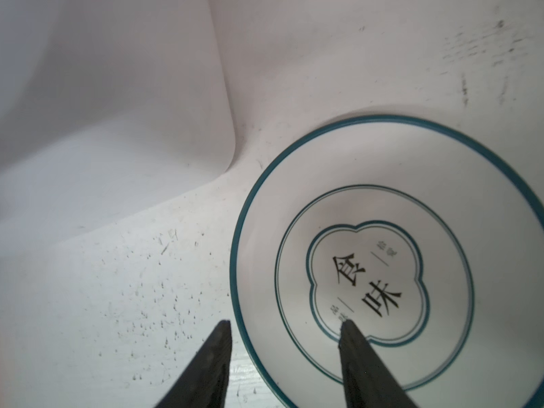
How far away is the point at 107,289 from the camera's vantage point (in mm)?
223

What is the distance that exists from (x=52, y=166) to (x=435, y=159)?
0.633ft

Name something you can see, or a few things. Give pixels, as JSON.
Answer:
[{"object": "emblem plate", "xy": [490, 211]}]

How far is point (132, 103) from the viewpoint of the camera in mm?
89

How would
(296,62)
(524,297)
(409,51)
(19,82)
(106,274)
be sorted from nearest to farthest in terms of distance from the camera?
(19,82) < (524,297) < (409,51) < (296,62) < (106,274)

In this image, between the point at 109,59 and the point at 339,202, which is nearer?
the point at 109,59

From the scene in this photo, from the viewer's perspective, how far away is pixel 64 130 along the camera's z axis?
78 mm

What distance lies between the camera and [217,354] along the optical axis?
0.076 meters

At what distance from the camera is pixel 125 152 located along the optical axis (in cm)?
10.3

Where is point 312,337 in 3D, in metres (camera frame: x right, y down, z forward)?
(0.028, 0.084, 0.154)

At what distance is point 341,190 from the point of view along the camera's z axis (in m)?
0.156

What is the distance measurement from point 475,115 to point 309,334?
169 mm

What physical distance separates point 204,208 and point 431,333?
177 millimetres

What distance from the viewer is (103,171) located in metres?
0.112

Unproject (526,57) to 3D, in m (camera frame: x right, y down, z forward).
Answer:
(0.154, -0.083, 0.128)

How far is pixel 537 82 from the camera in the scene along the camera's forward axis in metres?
0.125

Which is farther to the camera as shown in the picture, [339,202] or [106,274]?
[106,274]

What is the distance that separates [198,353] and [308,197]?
0.113 metres
